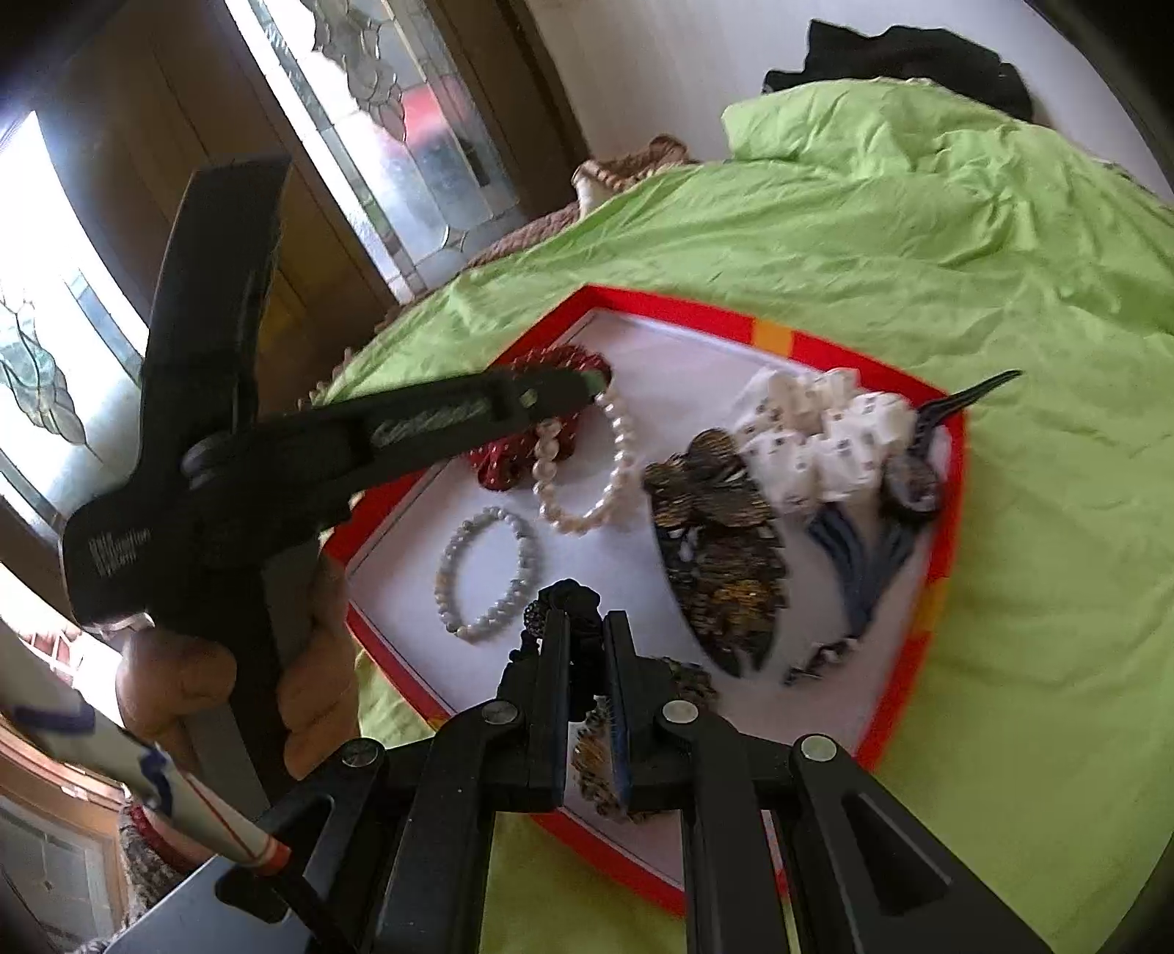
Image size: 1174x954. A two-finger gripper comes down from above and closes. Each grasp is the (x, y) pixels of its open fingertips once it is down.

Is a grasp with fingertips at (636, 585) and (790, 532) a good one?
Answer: Yes

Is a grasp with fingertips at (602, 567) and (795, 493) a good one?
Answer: Yes

